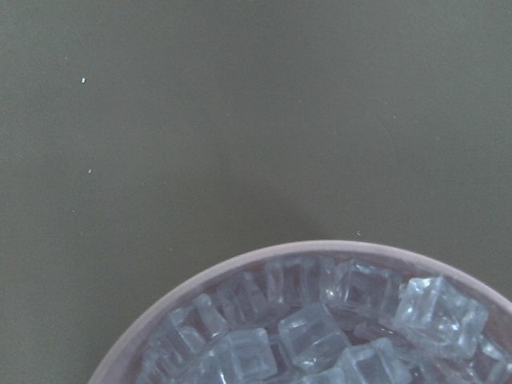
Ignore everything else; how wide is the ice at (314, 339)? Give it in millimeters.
~24 mm
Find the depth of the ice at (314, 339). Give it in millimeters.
~159 mm
